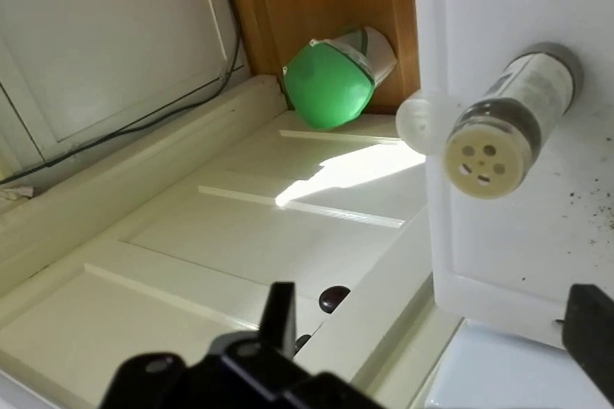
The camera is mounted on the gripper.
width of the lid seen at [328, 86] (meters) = 0.23
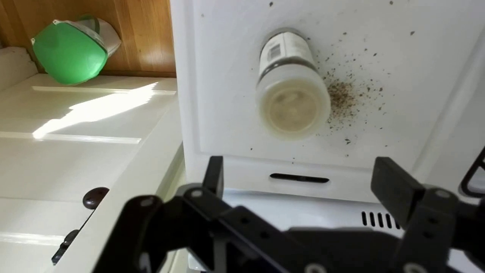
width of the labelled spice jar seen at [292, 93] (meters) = 0.04
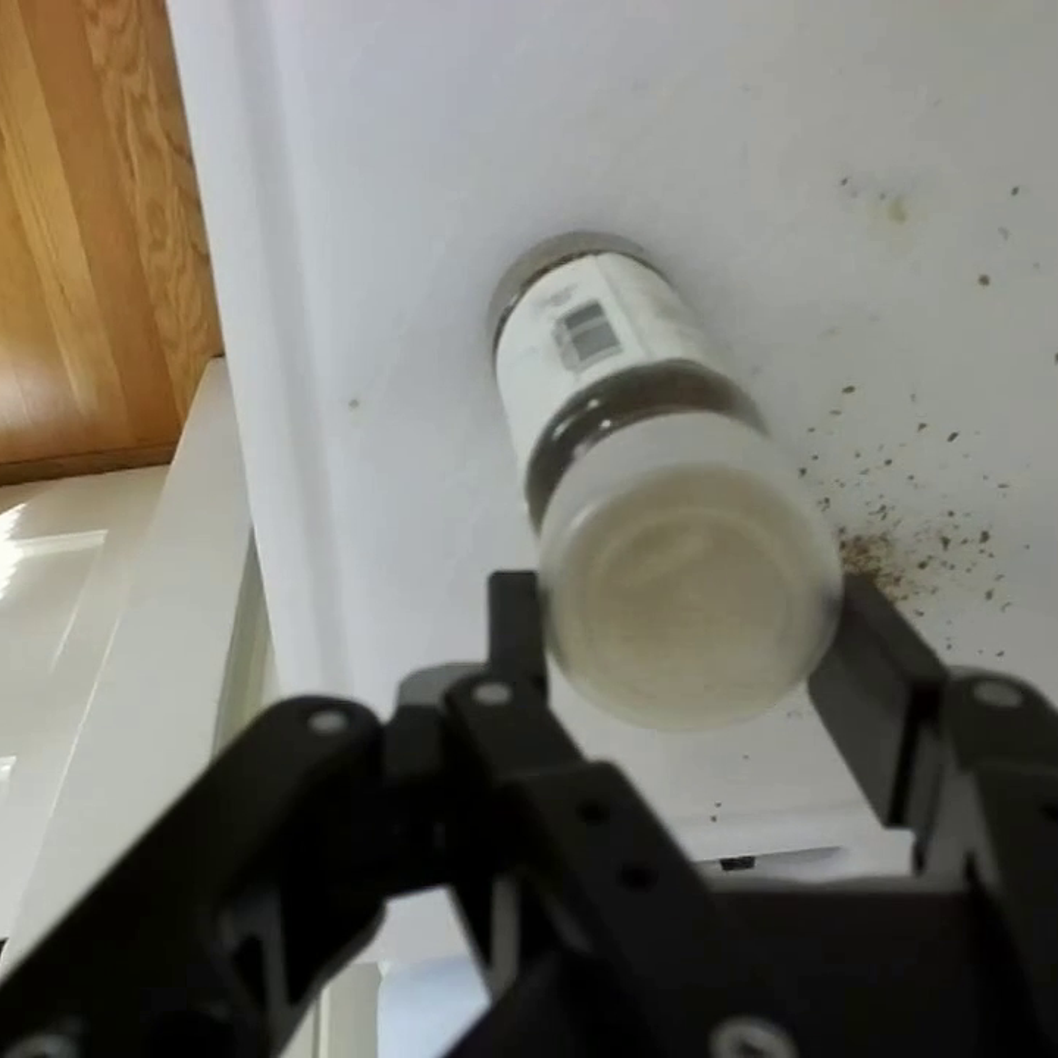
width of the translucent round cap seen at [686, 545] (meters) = 0.04
